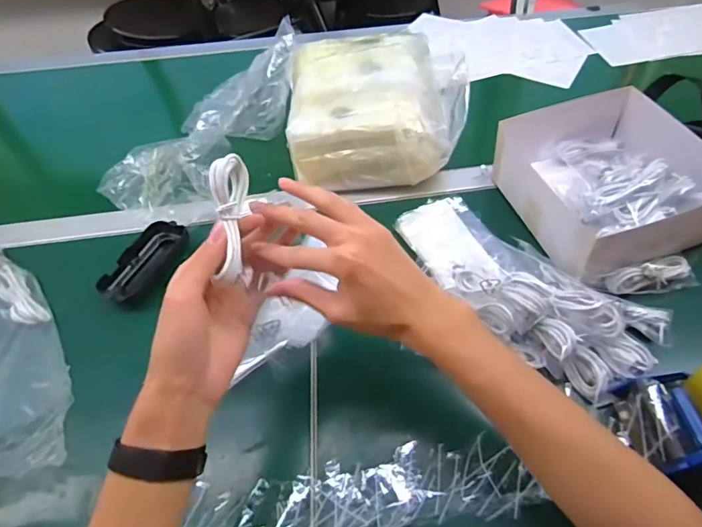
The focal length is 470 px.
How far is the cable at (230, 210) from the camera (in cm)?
35.8
